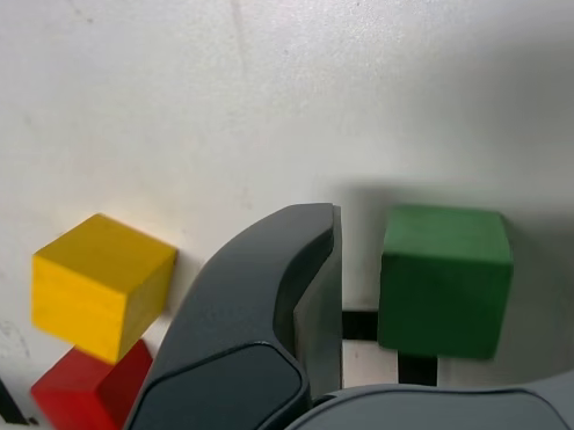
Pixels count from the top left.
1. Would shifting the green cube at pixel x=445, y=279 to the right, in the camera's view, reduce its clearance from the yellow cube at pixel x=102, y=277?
no
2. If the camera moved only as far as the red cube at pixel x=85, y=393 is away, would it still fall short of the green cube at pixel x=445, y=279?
no
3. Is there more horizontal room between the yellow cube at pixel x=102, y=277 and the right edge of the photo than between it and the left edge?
yes
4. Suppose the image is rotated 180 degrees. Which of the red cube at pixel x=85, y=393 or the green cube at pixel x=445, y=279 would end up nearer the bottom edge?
the green cube
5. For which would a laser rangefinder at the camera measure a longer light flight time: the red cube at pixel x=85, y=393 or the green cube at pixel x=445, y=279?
the red cube
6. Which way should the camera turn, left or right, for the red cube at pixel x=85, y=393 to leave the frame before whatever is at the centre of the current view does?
right
